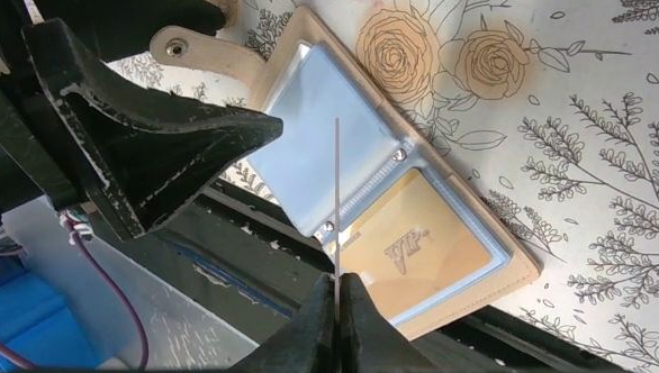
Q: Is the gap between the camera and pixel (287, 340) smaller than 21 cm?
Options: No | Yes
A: Yes
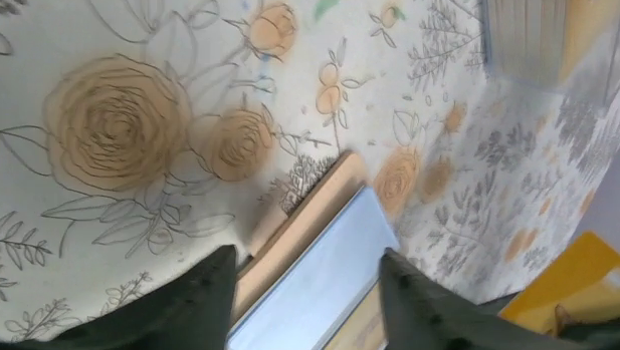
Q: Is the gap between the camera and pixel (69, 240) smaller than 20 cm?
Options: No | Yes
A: Yes
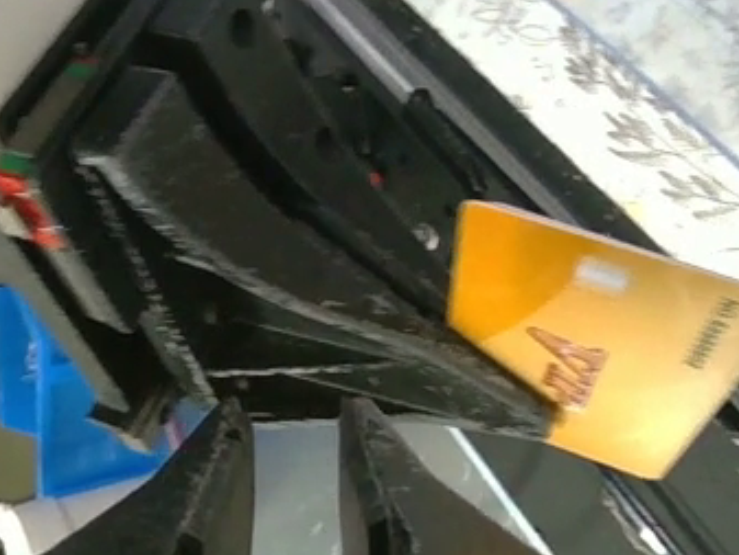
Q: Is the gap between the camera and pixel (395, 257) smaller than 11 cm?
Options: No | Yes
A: No
